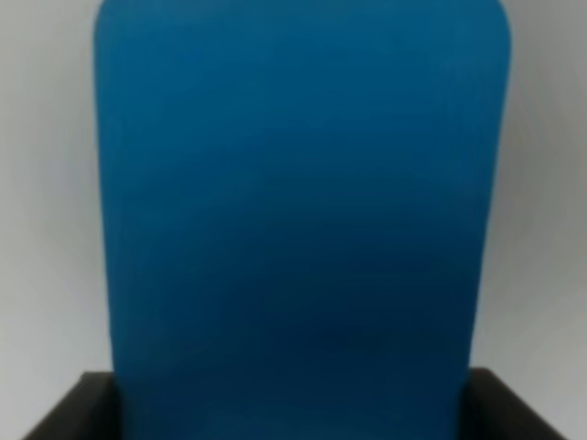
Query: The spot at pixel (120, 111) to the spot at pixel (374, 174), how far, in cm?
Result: About 3.4 centimeters.
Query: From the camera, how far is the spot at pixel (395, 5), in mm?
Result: The depth is 98 millimeters.
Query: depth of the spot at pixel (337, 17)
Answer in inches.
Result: Roughly 3.8 inches.
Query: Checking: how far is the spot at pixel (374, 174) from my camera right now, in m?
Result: 0.104 meters, roughly.
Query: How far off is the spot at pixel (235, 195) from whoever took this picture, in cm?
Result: Depth: 10.4 centimeters.
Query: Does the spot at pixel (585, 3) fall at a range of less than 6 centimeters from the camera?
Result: Nope
